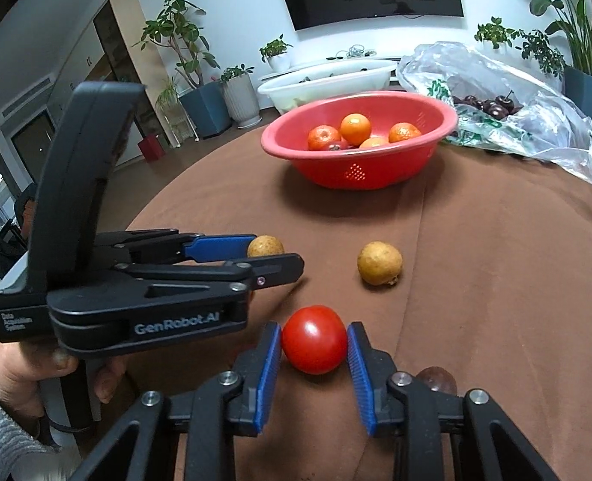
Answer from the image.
Point <194, 370> to the dark fruit at <437, 379>, how far?
Answer:
approx. 144 mm
how far apart point <480, 401> and the red tomato at <315, 339>
Answer:
approx. 70 mm
Quick one: depth of point <430, 365>?
Answer:
approx. 110 mm
Estimate depth: point <155, 68>.
Answer:
approx. 2152 mm
For the dark fruit at <437, 379> and point <194, 370>, which is farther from the camera?
Answer:
point <194, 370>
How much farther from the camera is point <241, 70> than point <317, 441>?
Answer:
approx. 1789 mm
